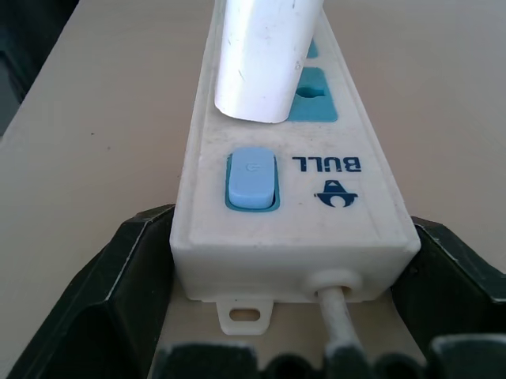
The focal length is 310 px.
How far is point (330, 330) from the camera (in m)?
0.072
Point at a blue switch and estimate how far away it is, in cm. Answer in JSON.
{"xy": [251, 174], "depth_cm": 7.7}
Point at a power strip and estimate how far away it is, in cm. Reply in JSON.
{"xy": [336, 227], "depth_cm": 7.2}
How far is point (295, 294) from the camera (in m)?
0.081
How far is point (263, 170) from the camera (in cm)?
7.8
